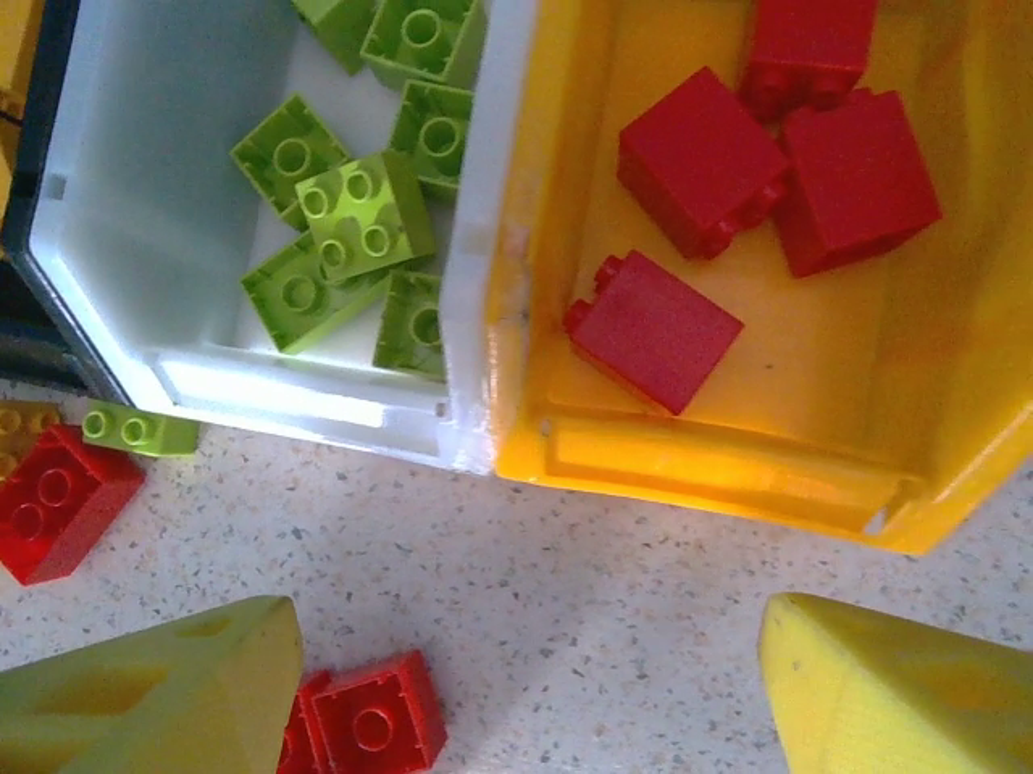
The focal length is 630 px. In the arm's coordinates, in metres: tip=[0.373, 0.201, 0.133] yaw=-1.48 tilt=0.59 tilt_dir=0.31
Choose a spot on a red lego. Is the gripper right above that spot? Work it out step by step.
Red lego: at (651, 331)
Where the gripper would land: (580, 538)
Error right in the image ≈ 0.023 m
Error up in the image ≈ 0.061 m
Image right, in the arm's axes = (cos(yaw), sin(yaw)) = (cos(-1.48), sin(-1.48)) = (0.091, -0.996)
Image up, in the arm's axes = (-sin(yaw), cos(yaw)) = (0.996, 0.091)
Move = error right * image right + error up * image up = 0.023 * (0.091, -0.996) + 0.061 * (0.996, 0.091) = (0.063, -0.017) m
Target = tip + move = (0.373, 0.201) + (0.063, -0.017) = (0.436, 0.184) m
Distance to move = sqrt(0.063^2 + (-0.017)^2) = 0.065 m
Lined up (within 0.02 m)? 0.065 >= 0.02, so no
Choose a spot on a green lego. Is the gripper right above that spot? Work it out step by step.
Green lego: at (292, 145)
Where the gripper would land: (580, 538)
Error right in the image ≈ -0.092 m
Error up in the image ≈ 0.131 m
Image right, in the arm's axes = (cos(yaw), sin(yaw)) = (cos(-1.48), sin(-1.48)) = (0.091, -0.996)
Image up, in the arm's axes = (-sin(yaw), cos(yaw)) = (0.996, 0.091)
Move = error right * image right + error up * image up = -0.092 * (0.091, -0.996) + 0.131 * (0.996, 0.091) = (0.122, 0.104) m
Target = tip + move = (0.373, 0.201) + (0.122, 0.104) = (0.495, 0.305) m
Distance to move = sqrt(0.122^2 + 0.104^2) = 0.160 m
Lined up (within 0.02 m)? 0.160 >= 0.02, so no
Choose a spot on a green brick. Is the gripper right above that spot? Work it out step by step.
Green brick: at (113, 426)
Where the gripper would land: (580, 538)
Error right in the image ≈ -0.159 m
Error up in the image ≈ 0.039 m
Image right, in the arm's axes = (cos(yaw), sin(yaw)) = (cos(-1.48), sin(-1.48)) = (0.091, -0.996)
Image up, in the arm's axes = (-sin(yaw), cos(yaw)) = (0.996, 0.091)
Move = error right * image right + error up * image up = -0.159 * (0.091, -0.996) + 0.039 * (0.996, 0.091) = (0.024, 0.162) m
Target = tip + move = (0.373, 0.201) + (0.024, 0.162) = (0.397, 0.363) m
Distance to move = sqrt(0.024^2 + 0.162^2) = 0.164 m
Lined up (within 0.02 m)? 0.164 >= 0.02, so no
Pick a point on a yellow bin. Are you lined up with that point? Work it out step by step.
Yellow bin: at (862, 415)
Where the gripper would land: (580, 538)
Error right in the image ≈ 0.089 m
Error up in the image ≈ 0.038 m
Image right, in the arm's axes = (cos(yaw), sin(yaw)) = (cos(-1.48), sin(-1.48)) = (0.091, -0.996)
Image up, in the arm's axes = (-sin(yaw), cos(yaw)) = (0.996, 0.091)
Move = error right * image right + error up * image up = 0.089 * (0.091, -0.996) + 0.038 * (0.996, 0.091) = (0.046, -0.085) m
Target = tip + move = (0.373, 0.201) + (0.046, -0.085) = (0.419, 0.116) m
Distance to move = sqrt(0.046^2 + (-0.085)^2) = 0.097 m
Lined up (within 0.02 m)? 0.097 >= 0.02, so no
